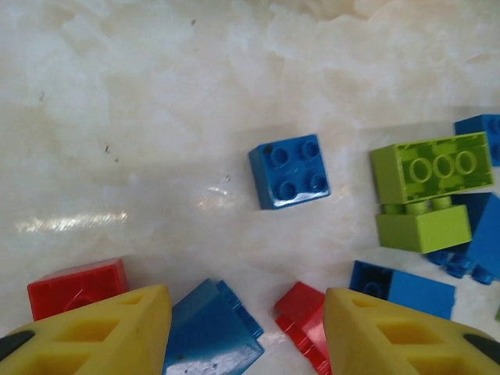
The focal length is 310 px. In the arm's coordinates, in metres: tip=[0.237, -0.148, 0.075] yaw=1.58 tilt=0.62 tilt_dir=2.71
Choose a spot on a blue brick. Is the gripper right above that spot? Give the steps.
Blue brick: pixel (212, 332)
Spot straight below the gripper: (210, 270)
Error right in the image ≈ -0.005 m
Error up in the image ≈ -0.019 m
Image right, in the arm's axes = (cos(yaw), sin(yaw)) = (cos(1.58), sin(1.58)) = (-0.009, 1.000)
Image up, in the arm's axes = (-sin(yaw), cos(yaw)) = (-1.000, -0.009)
Move = error right × image right + error up × image up = -0.005 × (-0.009, 1.000) + (-0.019) × (-1.000, -0.009) = (0.019, -0.005) m
Goal = tip + move = (0.237, -0.148) + (0.019, -0.005) = (0.256, -0.153) m
Distance to move = √(0.019² + (-0.005)²) = 0.01965 m
Lined up (within 0.02 m)? 0.01965 < 0.02, so yes
